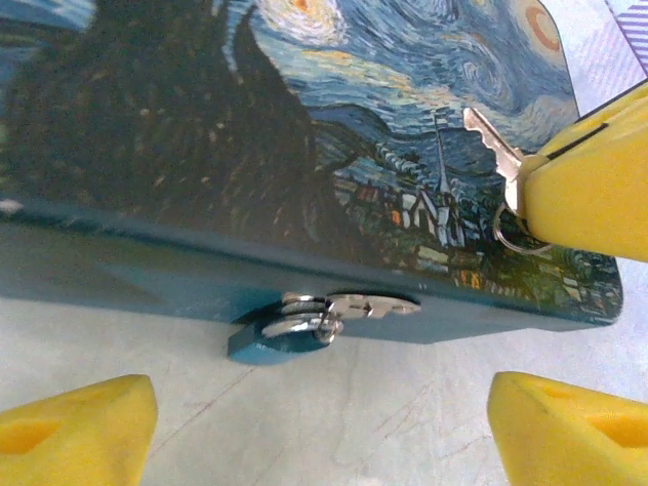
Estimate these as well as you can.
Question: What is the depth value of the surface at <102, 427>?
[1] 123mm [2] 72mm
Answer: [2]

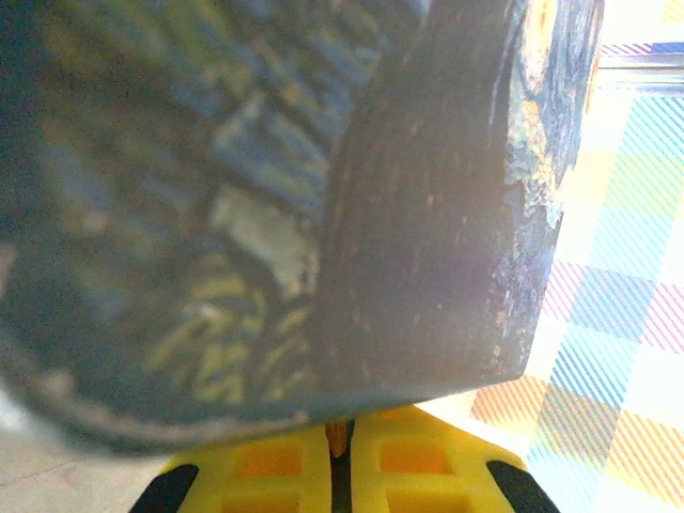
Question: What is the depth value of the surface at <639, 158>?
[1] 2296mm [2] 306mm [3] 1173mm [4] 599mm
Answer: [4]

